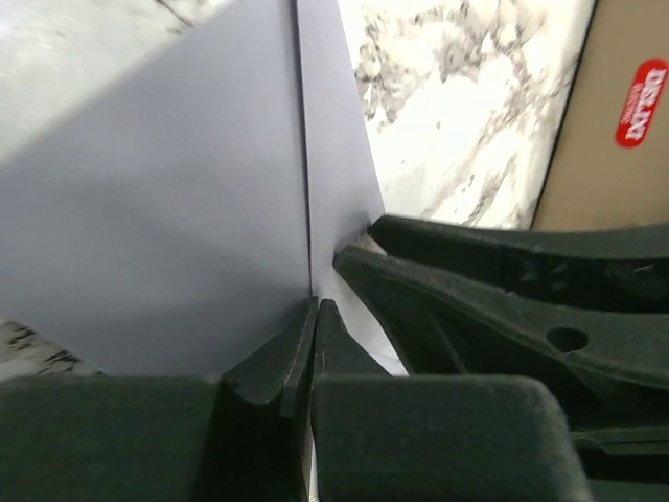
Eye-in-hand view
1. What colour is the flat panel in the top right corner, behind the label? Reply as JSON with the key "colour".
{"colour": "brown"}
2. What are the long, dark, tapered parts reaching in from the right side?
They are the fingers of a gripper.
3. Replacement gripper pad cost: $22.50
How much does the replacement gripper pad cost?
The replacement gripper pad costs $22.50.
4. Okay, the point at [474, 110] versus the point at [441, 248]: which one's closer to the camera? Tell me briefly.
That's the point at [441, 248].
5. Tell me the distance from the camera to the spot seen at [158, 188]. Roughly is fine. Tell me briefly.
Somewhere near 9cm.
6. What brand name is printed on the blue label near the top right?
The label is red, not blue, and it reads DELIXI.
